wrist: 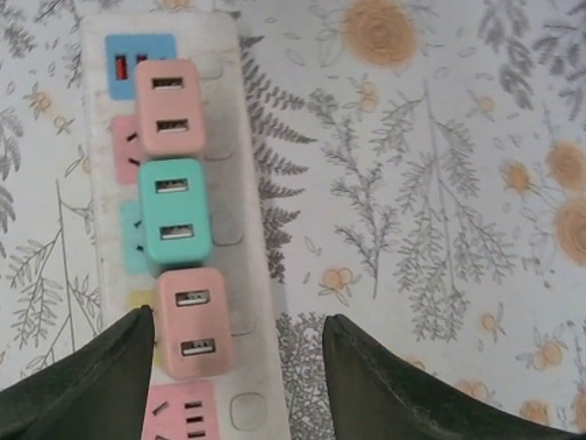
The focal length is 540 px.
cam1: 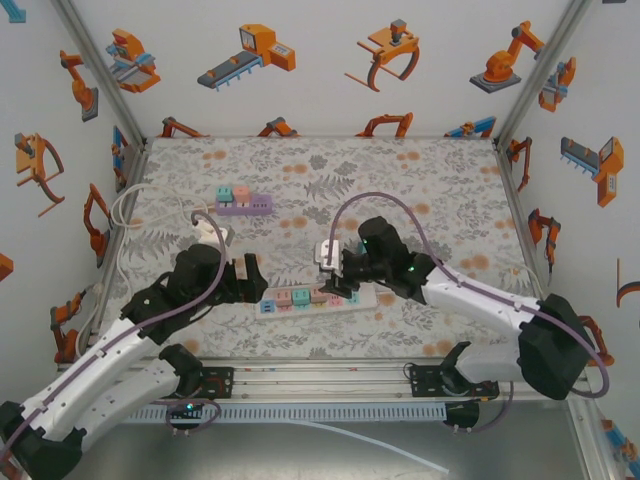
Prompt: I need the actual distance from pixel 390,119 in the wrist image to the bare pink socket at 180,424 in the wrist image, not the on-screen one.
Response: Roughly 20.6 cm.

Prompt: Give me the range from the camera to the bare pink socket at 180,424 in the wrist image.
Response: 22.3 cm.

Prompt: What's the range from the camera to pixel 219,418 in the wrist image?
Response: Close to 22.8 cm.

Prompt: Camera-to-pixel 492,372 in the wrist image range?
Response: 30.1 cm from the camera.

